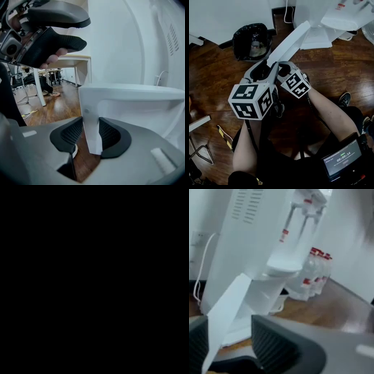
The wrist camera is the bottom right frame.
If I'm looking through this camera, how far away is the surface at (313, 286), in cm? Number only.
141
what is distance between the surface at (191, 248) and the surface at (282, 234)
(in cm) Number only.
47
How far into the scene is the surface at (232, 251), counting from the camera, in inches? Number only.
16
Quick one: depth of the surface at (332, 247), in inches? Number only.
78
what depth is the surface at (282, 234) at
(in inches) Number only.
15
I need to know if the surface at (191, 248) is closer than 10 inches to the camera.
No.
